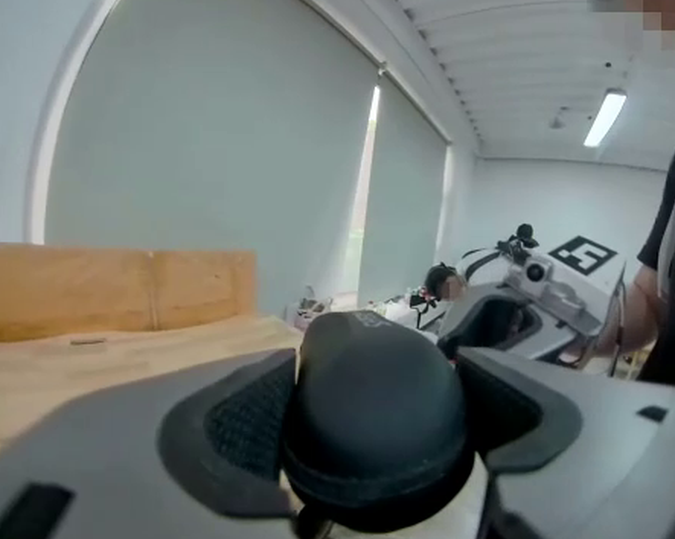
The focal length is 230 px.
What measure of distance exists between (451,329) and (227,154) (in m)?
1.167

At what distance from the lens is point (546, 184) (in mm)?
2443

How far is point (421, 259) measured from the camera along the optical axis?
265.1cm

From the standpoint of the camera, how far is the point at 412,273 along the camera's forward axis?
2.562 meters

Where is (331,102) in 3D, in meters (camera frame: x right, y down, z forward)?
(-0.071, -1.086, 1.275)

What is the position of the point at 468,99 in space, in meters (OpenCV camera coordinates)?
(1.496, -1.987, 1.963)

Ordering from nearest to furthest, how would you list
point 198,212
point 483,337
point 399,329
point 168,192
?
point 399,329
point 483,337
point 168,192
point 198,212

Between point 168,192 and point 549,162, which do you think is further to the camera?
point 549,162

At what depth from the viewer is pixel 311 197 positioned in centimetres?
137.7

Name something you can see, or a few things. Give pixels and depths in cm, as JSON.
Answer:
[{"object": "case", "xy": [375, 425], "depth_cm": 7.1}]

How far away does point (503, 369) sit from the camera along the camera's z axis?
0.224 feet

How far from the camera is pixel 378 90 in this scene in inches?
60.10

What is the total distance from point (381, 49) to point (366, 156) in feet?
2.962

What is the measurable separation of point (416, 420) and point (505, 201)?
3.968 metres

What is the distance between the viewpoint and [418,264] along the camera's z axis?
2.622m

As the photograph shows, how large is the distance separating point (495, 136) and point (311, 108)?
304.2 cm

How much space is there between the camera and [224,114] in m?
0.892

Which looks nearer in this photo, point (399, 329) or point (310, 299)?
point (399, 329)
